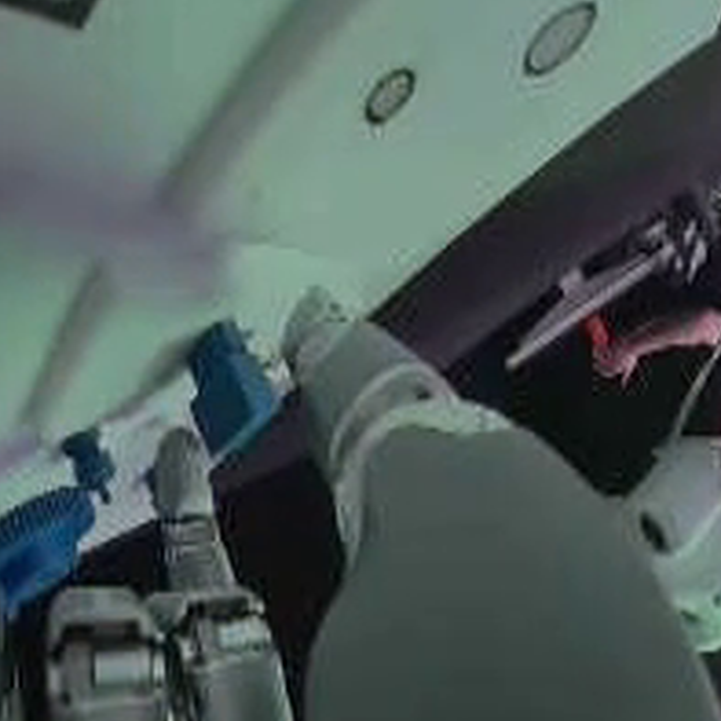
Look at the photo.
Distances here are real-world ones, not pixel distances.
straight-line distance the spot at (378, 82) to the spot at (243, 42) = 3.0 cm.
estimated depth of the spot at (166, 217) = 9.9 cm.
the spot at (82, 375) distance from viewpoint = 11.2 cm.
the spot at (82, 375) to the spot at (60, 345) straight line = 1.0 cm.
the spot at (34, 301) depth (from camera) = 8.8 cm.
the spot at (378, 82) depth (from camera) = 9.8 cm.
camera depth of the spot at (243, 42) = 7.8 cm.
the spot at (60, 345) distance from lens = 10.4 cm.
